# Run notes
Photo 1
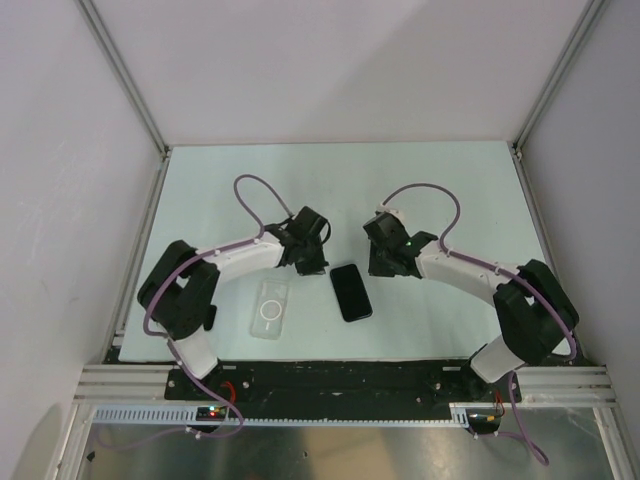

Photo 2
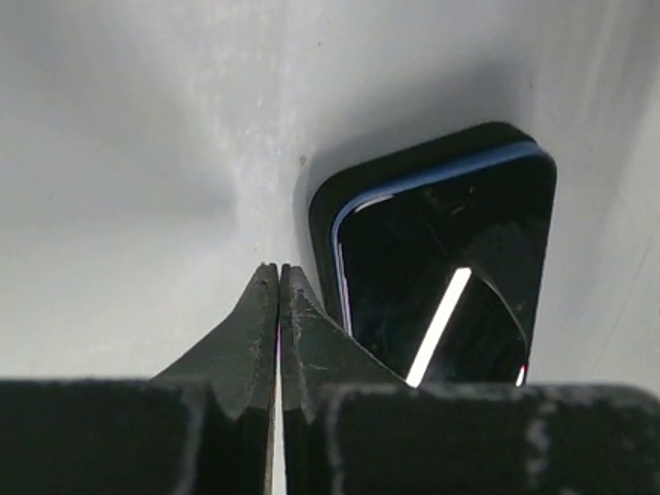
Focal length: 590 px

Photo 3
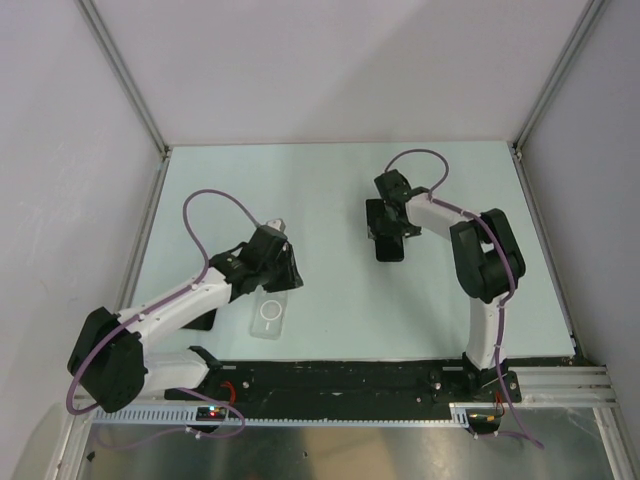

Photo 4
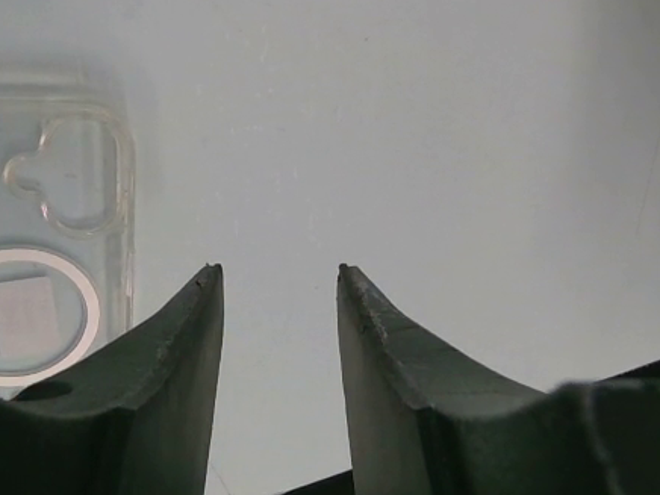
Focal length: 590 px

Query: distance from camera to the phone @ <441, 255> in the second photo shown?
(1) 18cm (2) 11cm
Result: 1
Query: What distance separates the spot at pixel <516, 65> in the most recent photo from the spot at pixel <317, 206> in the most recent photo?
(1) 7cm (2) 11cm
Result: 2
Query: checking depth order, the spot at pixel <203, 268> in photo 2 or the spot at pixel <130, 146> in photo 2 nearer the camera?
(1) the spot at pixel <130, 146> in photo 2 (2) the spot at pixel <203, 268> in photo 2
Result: 1
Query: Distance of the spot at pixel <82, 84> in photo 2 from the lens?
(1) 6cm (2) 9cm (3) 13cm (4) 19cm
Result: 3
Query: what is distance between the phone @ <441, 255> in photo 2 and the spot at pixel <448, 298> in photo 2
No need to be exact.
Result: 2cm
